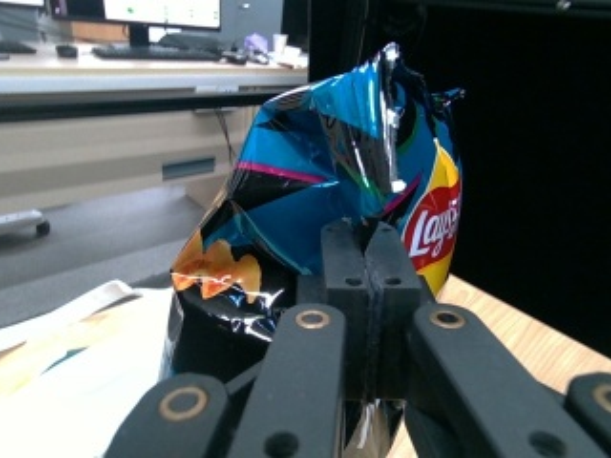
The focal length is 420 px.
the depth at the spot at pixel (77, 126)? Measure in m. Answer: 1.272 metres
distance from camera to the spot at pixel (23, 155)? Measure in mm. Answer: 1218 millimetres
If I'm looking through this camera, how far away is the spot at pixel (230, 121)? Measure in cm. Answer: 157.8 centimetres
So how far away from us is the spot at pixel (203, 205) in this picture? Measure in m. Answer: 2.084 metres
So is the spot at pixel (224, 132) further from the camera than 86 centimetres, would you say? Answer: Yes
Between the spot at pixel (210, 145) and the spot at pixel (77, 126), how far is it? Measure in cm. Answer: 45.4 centimetres
